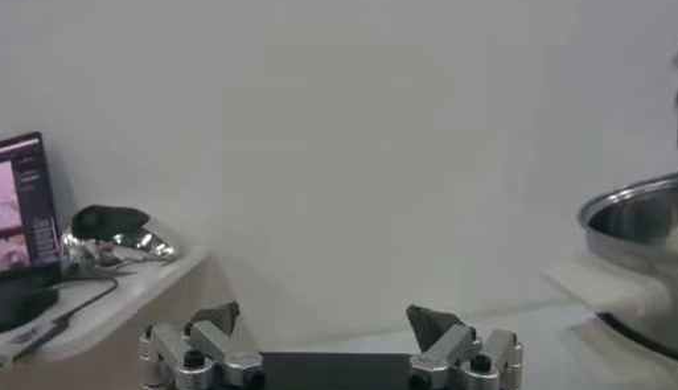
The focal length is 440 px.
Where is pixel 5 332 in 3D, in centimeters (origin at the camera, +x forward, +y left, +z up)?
(46.0, 37.9, -15.6)

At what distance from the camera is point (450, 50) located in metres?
0.663

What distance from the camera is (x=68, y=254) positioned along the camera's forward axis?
65.2 centimetres

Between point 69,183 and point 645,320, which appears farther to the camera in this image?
point 69,183

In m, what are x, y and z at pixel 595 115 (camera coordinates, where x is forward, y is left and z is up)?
(0.658, -0.368, 0.113)

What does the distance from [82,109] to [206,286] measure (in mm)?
366

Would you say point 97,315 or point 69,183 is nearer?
point 97,315

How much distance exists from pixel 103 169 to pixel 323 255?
0.402 m

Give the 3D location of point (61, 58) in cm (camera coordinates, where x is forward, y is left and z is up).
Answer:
(70.3, 46.7, 22.9)

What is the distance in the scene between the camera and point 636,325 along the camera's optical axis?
30.2 cm

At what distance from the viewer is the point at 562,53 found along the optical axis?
2.141 feet

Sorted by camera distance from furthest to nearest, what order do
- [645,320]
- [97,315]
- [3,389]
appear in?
[3,389], [97,315], [645,320]

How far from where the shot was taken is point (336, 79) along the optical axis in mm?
677

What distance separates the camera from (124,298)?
0.499 m

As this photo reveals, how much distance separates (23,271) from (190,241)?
0.978 feet

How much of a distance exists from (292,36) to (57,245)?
519 millimetres

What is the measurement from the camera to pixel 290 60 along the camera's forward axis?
2.226 ft

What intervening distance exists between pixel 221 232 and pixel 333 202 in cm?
19.4

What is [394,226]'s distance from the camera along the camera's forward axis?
0.695m

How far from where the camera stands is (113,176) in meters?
0.717

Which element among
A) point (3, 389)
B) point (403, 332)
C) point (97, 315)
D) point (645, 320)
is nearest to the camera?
point (645, 320)

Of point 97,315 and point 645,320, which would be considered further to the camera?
point 97,315

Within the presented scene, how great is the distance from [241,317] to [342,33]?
0.489m
